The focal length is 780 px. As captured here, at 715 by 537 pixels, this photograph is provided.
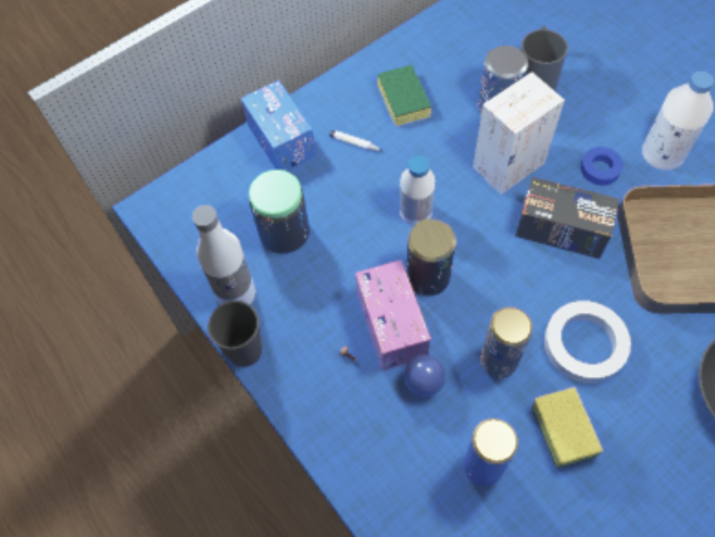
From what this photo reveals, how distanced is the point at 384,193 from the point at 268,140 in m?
0.202

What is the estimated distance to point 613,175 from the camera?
121.7 centimetres

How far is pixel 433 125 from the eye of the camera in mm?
1295

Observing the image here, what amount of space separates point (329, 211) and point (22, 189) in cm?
124.5

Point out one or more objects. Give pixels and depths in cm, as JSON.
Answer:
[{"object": "bottle", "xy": [417, 191], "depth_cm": 112.4}, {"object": "ball", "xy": [424, 374], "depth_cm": 104.6}]

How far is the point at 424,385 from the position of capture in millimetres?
1047

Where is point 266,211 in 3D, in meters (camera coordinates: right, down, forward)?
(-0.128, -0.080, 1.088)

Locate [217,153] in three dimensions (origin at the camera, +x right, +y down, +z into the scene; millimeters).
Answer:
(-235, -193, 1286)

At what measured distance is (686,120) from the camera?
3.703 ft

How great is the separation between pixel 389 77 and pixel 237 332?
509mm

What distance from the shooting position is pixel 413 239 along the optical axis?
41.80 inches

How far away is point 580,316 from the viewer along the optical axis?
112.0 centimetres

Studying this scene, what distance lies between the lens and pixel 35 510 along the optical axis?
1.726 meters

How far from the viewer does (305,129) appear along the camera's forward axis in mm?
1207
